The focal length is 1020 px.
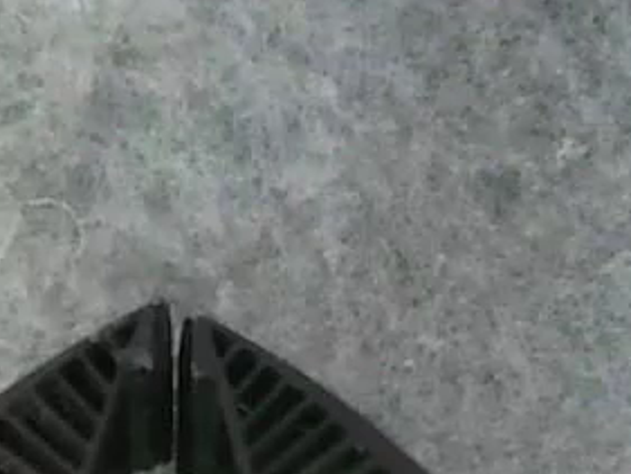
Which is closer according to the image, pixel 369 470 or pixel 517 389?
pixel 369 470

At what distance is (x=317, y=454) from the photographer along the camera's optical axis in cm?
10.6

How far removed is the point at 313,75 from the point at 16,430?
64mm

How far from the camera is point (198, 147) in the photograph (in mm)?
137

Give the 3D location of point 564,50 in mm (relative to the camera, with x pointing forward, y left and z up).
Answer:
(147, -35, 27)

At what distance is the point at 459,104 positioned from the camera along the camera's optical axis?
14.4cm

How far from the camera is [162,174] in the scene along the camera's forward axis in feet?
0.445

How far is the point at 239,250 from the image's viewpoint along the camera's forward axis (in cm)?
13.7

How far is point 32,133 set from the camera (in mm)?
132

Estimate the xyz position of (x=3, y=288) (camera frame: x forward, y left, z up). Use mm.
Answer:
(131, 41, -7)

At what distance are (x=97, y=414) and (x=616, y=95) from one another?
8.6 cm

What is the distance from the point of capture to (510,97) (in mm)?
146

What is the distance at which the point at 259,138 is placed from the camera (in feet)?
0.454

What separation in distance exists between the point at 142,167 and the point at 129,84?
12 mm

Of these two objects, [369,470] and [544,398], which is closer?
[369,470]

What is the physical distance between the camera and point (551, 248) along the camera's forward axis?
146 mm

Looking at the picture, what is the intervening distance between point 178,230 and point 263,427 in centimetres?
3.5

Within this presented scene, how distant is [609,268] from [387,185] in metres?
0.033

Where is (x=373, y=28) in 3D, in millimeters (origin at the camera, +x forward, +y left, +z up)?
(142, -8, 29)

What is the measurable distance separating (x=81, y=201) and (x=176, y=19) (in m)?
0.028

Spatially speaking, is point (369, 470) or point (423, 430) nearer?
point (369, 470)
